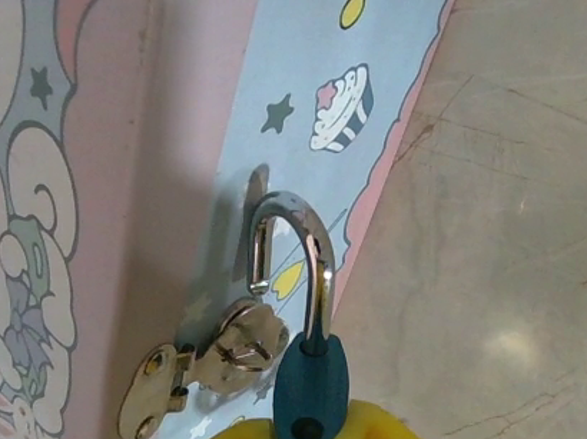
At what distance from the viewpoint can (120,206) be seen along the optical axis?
0.071 meters

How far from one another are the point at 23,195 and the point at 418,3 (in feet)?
0.244

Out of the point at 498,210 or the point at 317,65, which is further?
the point at 498,210

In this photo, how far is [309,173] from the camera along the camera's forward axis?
10.1 cm

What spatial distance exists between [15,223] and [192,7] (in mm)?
51

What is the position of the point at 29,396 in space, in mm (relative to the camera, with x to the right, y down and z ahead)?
(-50, 34, 105)

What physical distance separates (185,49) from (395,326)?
0.096 meters

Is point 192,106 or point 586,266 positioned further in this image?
point 586,266

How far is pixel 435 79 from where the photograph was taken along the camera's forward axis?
11.9 centimetres

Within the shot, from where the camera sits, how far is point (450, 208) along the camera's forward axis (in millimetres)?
123

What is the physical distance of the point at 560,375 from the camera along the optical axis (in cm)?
11.6

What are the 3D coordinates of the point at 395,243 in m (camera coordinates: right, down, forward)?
(0.024, 0.006, 0.134)

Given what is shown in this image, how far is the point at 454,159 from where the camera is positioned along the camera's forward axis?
120 mm

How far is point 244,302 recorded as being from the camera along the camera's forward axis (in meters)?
0.103

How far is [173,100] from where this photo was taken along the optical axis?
67 millimetres

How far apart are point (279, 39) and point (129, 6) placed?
22mm

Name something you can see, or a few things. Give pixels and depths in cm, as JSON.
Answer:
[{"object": "padlock", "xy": [309, 393], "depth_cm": 8.5}]

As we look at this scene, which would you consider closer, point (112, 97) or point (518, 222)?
point (112, 97)
